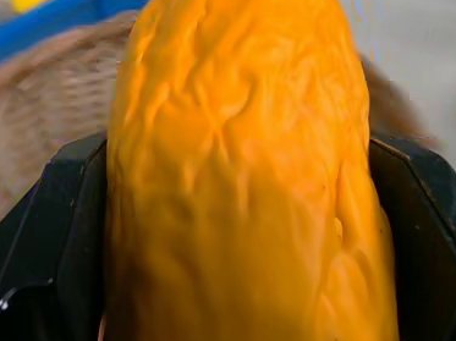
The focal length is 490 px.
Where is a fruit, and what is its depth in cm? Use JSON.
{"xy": [250, 242], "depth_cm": 6.4}
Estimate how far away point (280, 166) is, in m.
0.067
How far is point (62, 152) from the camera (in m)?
0.084
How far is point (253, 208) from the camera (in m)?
0.065
